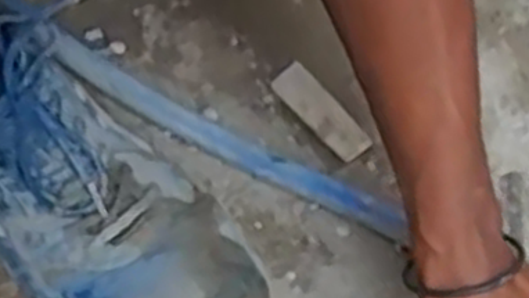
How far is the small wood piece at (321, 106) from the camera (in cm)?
61.0
